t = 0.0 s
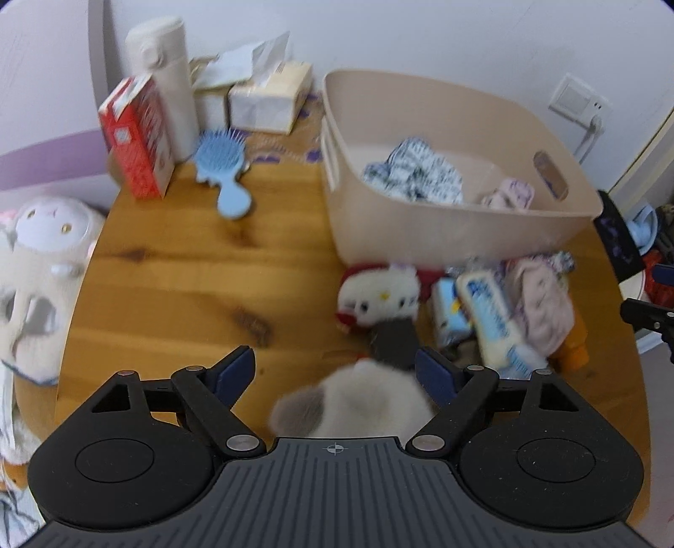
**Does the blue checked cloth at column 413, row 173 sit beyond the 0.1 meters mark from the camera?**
Yes

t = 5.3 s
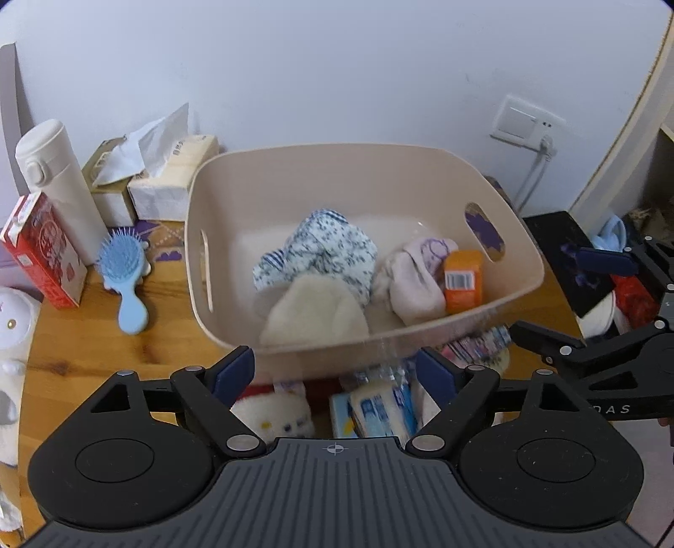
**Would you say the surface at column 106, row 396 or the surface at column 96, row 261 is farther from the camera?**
The surface at column 96, row 261

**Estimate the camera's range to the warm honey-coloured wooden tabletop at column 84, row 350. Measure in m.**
0.238 meters

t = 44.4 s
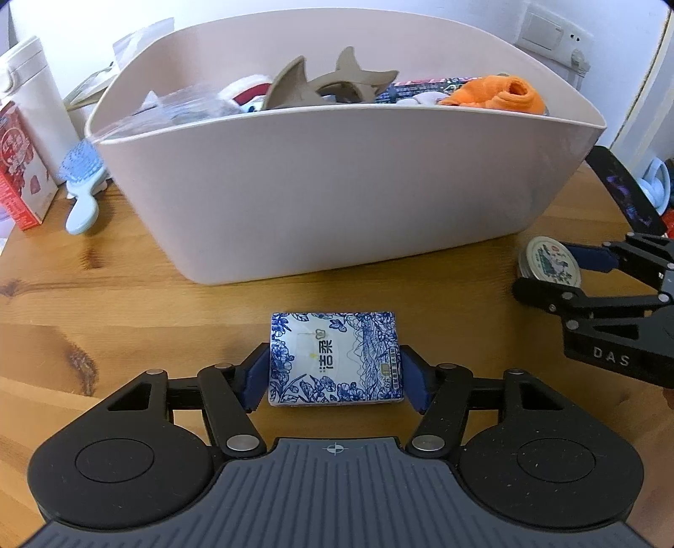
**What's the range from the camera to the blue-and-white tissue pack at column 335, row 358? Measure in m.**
0.134 meters

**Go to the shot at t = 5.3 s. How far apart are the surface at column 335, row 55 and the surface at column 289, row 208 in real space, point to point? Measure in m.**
0.210 meters

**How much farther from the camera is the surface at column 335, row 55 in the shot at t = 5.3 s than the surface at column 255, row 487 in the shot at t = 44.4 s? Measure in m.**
0.273 meters

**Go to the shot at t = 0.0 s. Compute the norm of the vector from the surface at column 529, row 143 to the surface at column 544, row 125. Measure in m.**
0.037 meters

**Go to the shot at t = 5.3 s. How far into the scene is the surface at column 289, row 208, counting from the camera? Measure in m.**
0.328 meters

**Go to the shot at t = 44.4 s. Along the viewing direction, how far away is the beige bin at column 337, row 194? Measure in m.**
0.119 meters

